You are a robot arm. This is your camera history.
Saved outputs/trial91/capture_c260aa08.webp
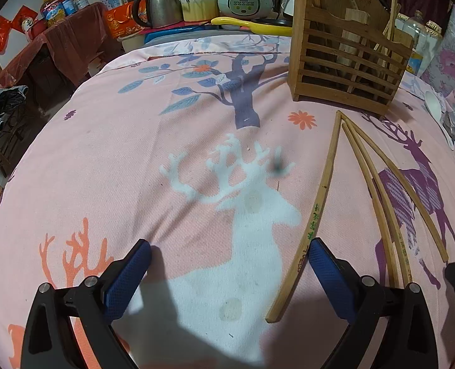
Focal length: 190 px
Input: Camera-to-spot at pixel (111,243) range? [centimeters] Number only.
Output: 11
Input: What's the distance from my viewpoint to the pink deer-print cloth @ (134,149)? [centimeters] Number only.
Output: 16
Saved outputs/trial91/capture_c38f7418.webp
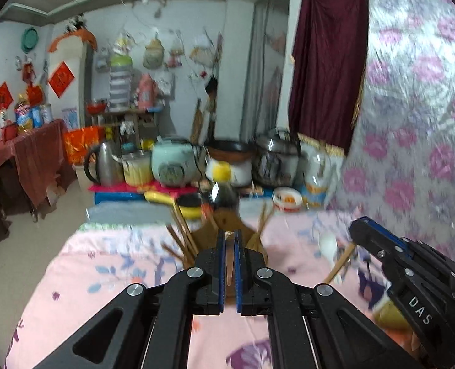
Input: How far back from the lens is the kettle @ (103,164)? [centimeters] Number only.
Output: 80
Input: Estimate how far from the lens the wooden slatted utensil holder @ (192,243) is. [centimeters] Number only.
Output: 33
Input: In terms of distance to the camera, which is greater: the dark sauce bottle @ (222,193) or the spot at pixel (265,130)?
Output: spot at pixel (265,130)
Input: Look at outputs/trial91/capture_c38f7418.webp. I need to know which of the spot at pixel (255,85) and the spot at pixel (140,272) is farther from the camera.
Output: spot at pixel (255,85)
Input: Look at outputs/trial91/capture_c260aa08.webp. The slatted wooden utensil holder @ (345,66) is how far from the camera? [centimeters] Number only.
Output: 16
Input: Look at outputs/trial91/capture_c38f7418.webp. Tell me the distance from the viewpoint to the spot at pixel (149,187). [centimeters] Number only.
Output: 86
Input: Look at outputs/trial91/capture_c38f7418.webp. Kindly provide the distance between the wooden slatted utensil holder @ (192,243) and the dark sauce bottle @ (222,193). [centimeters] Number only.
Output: 11
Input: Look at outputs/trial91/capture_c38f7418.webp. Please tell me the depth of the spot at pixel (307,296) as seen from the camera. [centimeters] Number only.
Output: 7
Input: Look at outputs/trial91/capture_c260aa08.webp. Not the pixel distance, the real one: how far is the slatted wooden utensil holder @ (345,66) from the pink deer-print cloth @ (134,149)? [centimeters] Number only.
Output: 24
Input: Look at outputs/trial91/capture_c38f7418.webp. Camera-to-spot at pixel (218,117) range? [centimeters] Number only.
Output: 213
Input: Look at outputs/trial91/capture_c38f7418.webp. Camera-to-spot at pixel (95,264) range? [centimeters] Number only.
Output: 39
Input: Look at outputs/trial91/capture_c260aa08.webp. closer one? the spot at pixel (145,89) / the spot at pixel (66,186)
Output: spot at pixel (66,186)
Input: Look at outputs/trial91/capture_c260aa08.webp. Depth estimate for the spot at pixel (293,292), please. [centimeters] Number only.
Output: 9
